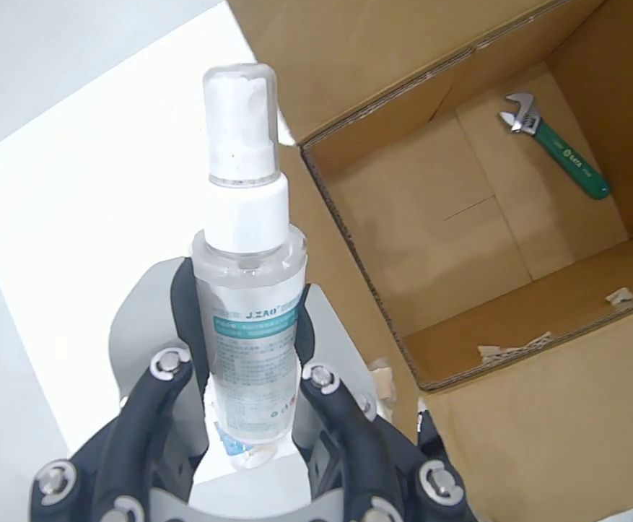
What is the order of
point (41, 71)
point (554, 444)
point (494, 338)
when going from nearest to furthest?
point (554, 444)
point (494, 338)
point (41, 71)

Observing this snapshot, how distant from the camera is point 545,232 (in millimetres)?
454

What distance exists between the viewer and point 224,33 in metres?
0.462

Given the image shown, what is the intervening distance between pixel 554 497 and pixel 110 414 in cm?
51.9

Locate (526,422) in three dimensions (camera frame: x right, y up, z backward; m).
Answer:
(0.157, -0.121, -0.272)

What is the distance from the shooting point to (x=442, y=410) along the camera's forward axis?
0.291 metres

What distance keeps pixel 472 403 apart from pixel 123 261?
44.8 cm

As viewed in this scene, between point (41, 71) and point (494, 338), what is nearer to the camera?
point (494, 338)

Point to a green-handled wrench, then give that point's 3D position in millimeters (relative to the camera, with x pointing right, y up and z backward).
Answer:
[556,144], at (273, 132, -447)

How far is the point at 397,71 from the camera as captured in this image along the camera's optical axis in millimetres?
289

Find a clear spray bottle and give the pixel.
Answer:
[248, 312]

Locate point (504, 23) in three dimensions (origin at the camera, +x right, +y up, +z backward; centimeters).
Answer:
(14.4, 18.2, -29.5)

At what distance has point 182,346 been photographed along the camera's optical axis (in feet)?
0.290

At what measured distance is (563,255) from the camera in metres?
0.453

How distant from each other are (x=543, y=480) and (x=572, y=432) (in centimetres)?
4.1

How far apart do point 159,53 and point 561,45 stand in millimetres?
480

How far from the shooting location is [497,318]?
15.33 inches

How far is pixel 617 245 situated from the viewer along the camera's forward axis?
44.8 centimetres

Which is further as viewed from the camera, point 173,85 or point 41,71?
point 41,71
